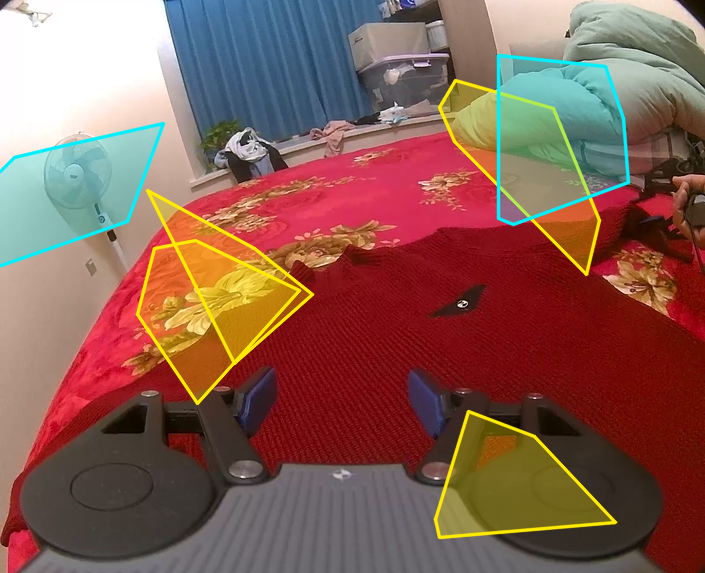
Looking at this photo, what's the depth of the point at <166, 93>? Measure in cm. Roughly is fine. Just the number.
163
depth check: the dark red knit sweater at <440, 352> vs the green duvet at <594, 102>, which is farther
green duvet
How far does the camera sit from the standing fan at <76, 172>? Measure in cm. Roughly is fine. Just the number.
137
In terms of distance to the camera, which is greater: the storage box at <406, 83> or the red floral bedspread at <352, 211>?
storage box
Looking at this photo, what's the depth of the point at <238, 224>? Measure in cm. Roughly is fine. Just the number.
90
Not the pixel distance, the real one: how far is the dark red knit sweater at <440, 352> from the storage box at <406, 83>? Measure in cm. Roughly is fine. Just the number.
239
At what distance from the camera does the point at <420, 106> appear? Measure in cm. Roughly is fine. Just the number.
215
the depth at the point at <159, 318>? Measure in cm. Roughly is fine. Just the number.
53
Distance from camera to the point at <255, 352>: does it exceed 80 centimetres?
No.
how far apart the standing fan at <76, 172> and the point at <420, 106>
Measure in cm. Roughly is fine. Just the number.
237
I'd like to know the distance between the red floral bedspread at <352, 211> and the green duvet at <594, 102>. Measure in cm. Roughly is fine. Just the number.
74
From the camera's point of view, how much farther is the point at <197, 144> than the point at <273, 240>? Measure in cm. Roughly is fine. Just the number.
150
